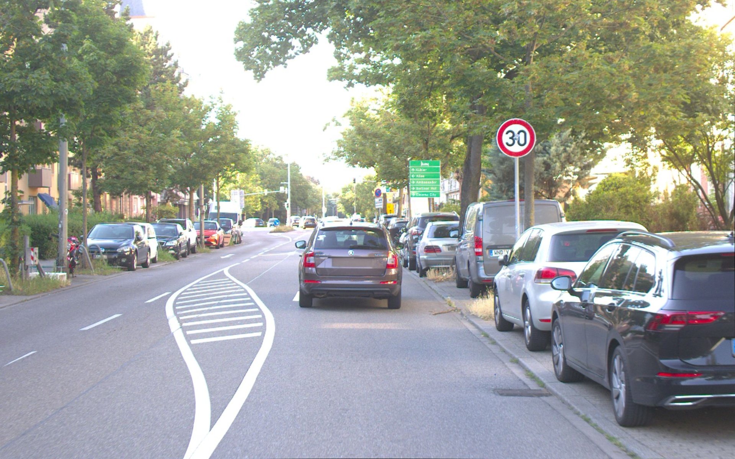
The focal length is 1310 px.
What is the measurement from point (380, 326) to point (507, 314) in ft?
6.43

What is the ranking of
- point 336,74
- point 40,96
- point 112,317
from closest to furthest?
1. point 112,317
2. point 40,96
3. point 336,74

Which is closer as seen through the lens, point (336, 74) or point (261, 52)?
point (261, 52)

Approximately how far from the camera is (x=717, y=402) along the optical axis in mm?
8827

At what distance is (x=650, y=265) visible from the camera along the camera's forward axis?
10.0 meters

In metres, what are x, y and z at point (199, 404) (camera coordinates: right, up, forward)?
(-1.36, -1.46, 10.78)

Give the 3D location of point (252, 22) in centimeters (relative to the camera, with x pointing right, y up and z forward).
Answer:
(-266, 474, 3095)

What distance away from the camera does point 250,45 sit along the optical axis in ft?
99.7

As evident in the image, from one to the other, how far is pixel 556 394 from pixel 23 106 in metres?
19.6

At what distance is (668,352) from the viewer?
921cm

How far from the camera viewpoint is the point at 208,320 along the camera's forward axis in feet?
62.0

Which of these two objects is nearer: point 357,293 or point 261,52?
point 357,293

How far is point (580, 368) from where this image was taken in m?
12.1

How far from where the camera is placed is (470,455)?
343 inches

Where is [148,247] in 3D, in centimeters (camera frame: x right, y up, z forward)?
(-666, -68, 4029)

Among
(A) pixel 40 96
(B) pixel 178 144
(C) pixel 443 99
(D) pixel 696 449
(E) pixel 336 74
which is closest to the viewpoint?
(D) pixel 696 449

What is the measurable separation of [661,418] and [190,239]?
43.6m

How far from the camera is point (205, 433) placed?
367 inches

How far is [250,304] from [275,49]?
8580 millimetres

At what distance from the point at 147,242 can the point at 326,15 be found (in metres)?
13.5

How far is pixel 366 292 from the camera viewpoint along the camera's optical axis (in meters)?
20.9

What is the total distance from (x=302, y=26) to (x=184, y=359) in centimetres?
1637

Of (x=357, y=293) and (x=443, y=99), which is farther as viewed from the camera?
(x=443, y=99)
